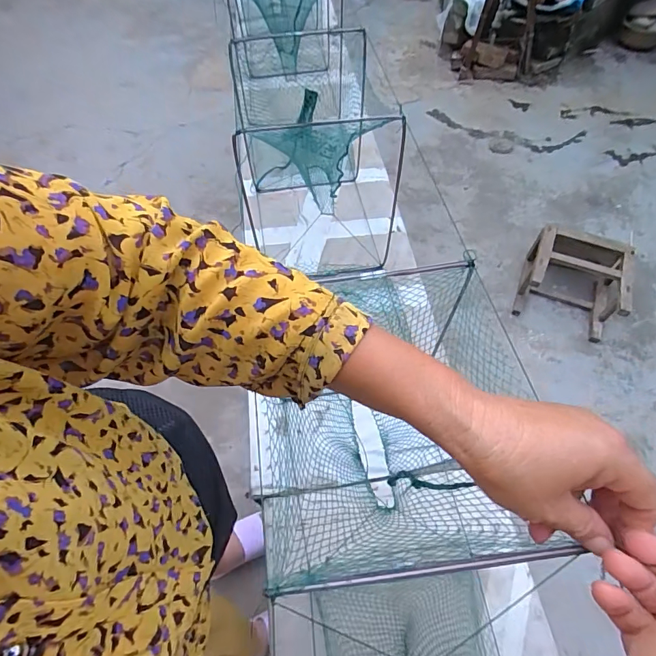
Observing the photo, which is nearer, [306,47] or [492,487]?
[492,487]

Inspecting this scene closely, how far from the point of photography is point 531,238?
171.8cm

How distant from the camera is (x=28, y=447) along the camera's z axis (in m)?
0.198

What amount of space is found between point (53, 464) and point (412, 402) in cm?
18.6

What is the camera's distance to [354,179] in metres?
0.859

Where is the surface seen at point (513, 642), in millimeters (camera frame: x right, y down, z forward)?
(196, 332, 438)

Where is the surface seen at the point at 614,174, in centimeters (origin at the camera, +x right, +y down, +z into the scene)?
(134.4, -72.1, 193.8)

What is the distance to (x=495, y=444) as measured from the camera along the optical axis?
206 millimetres

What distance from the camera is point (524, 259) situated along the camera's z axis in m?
1.642

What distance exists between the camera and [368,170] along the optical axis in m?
0.877

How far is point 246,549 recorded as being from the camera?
1.069 meters

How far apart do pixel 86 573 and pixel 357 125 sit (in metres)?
0.914

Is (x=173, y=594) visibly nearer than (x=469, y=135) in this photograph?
Yes

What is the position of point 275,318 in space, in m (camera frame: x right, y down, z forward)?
(-0.029, -0.005, 0.224)

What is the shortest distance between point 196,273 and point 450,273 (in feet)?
0.773

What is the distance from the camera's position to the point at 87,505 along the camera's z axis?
22.0 centimetres

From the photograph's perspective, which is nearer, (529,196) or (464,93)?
(529,196)

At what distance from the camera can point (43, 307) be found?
0.186 m

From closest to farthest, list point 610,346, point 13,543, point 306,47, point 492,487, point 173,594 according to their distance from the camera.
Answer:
point 13,543, point 492,487, point 173,594, point 306,47, point 610,346

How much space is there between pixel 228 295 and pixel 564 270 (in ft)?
5.466

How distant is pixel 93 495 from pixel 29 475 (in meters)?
0.039

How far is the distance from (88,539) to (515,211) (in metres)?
1.967

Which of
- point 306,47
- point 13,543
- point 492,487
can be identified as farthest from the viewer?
point 306,47
